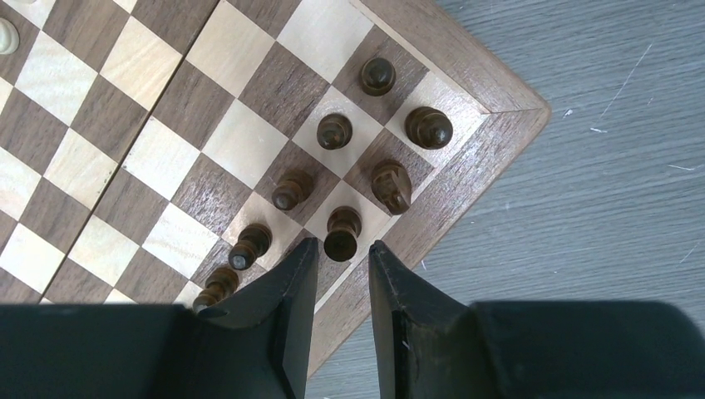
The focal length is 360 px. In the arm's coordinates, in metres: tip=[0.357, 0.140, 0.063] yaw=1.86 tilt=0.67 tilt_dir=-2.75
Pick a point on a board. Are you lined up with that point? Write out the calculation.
Board: at (167, 99)
Where the gripper would land if lowered vertically: (340, 247)
Gap right in the picture ≈ -0.081 m
Gap up in the picture ≈ 0.062 m
Picture right, in the arm's axes = (cos(yaw), sin(yaw)) = (cos(1.86), sin(1.86)) = (-0.285, 0.958)
Picture up, in the arm's axes = (-sin(yaw), cos(yaw)) = (-0.958, -0.285)
Move = gap right · picture right + gap up · picture up = -0.081 · (-0.285, 0.958) + 0.062 · (-0.958, -0.285) = (-0.036, -0.095) m
New position = tip + move = (0.357, 0.140) + (-0.036, -0.095) = (0.321, 0.045) m
Length of the move = √((-0.036)² + (-0.095)²) = 0.102 m
Lined up (within 0.02 m)? 0.102 ≥ 0.02, so no
